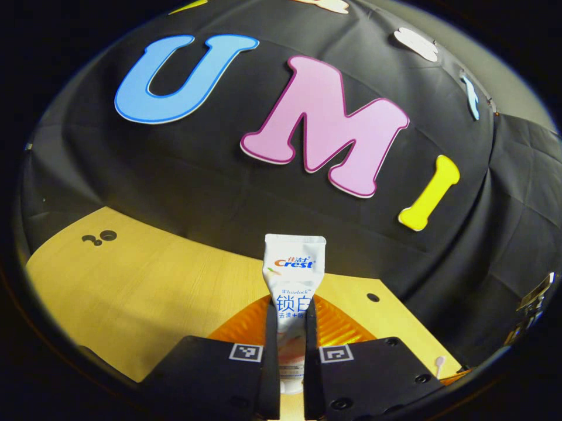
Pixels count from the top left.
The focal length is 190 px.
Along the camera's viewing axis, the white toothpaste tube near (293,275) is 12.5 cm out.
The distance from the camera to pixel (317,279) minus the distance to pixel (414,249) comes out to -46.6 cm.
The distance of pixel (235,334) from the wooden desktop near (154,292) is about 31.6 cm.
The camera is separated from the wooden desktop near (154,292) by 27.5 cm.
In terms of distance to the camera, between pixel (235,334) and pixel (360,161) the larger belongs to pixel (360,161).
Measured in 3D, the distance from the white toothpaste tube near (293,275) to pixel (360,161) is 39.4 cm.
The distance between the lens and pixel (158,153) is 35.6 cm.
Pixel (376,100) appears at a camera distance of 34.5 cm.
